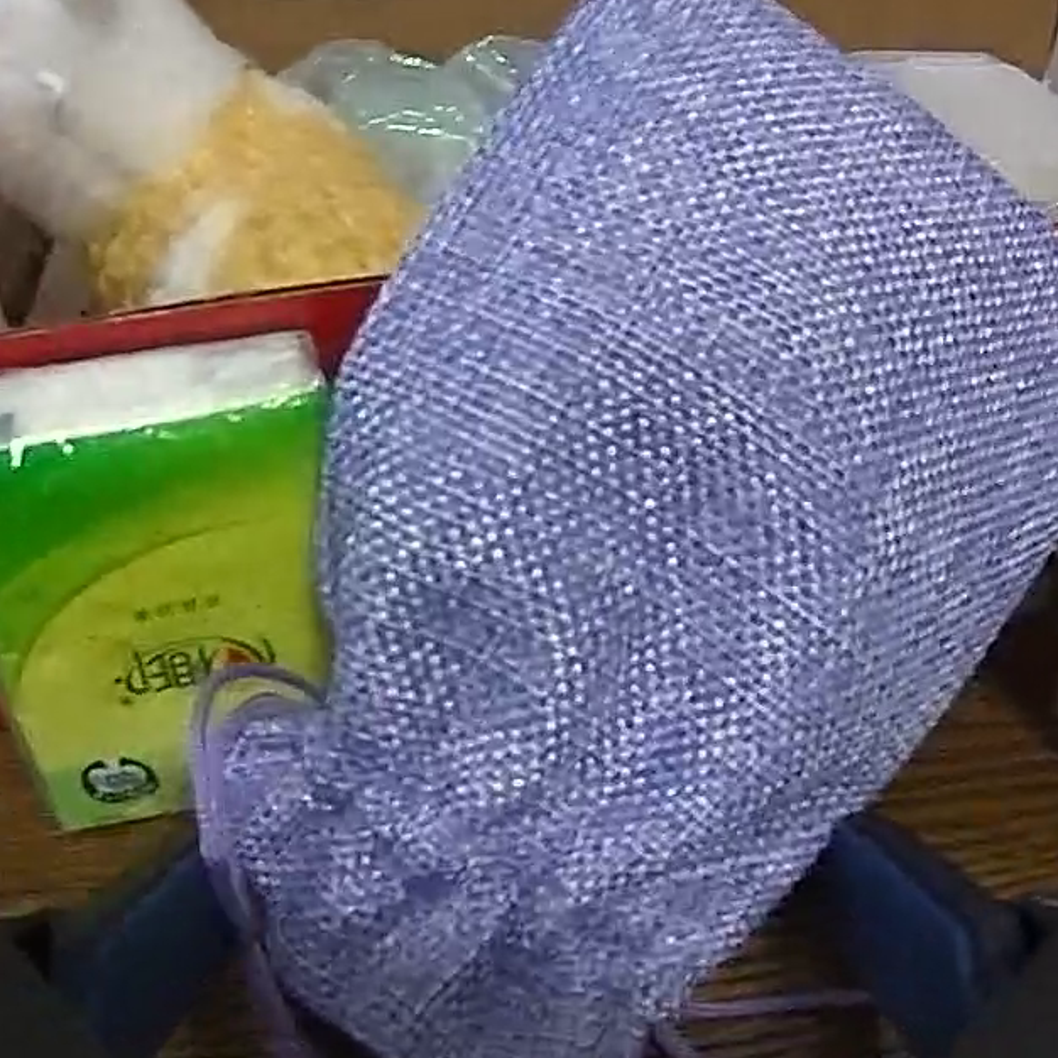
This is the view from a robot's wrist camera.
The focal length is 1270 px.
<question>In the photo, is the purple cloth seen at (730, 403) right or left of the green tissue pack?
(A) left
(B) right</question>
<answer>(B) right</answer>
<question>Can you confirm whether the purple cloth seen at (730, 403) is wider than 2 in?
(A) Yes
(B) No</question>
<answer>(A) Yes</answer>
